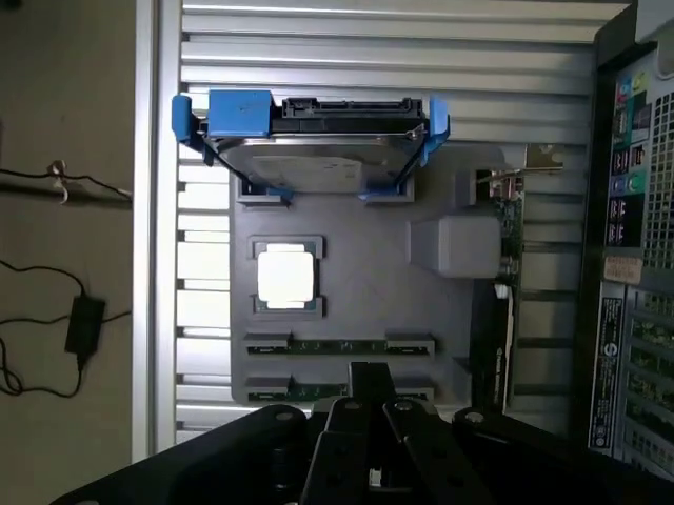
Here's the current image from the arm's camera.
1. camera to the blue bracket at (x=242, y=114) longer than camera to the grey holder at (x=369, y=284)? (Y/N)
N
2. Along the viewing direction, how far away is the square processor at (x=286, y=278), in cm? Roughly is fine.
About 32 centimeters.
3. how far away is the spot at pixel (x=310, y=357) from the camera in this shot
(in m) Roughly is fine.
Its depth is about 0.33 meters.
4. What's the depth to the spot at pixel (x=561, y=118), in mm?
Roughly 329 millimeters.
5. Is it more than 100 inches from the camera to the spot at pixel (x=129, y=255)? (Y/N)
N
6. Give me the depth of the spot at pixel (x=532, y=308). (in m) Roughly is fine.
That's 0.34 meters.
